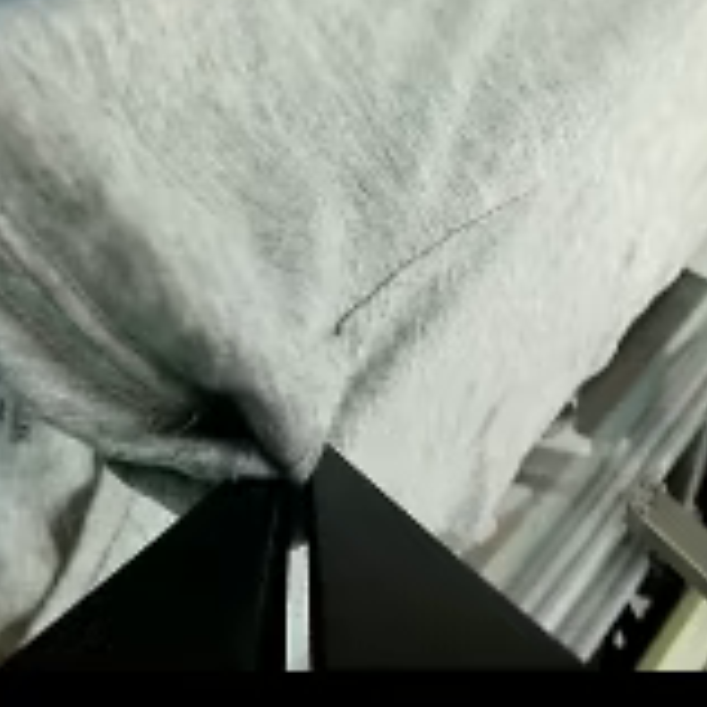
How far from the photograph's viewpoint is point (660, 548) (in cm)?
65.7

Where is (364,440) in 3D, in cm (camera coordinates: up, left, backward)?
(-2.8, -0.4, -35.3)

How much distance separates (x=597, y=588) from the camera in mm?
773

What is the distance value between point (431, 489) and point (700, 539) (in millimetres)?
303

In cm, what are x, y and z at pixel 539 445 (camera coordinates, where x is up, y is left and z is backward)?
(-4.8, -9.6, -56.8)

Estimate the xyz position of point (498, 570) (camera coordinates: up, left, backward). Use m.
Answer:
(-0.110, -0.074, -0.555)

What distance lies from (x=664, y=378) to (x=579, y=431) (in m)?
0.119

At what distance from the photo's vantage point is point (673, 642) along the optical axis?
3.094 feet

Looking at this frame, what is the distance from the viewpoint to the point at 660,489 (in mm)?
687

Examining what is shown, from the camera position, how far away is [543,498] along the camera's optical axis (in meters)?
0.568

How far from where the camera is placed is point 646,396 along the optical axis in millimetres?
662

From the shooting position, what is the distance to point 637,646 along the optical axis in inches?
36.32

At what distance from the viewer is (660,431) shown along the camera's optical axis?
0.715 m

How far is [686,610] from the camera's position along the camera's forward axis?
952 millimetres
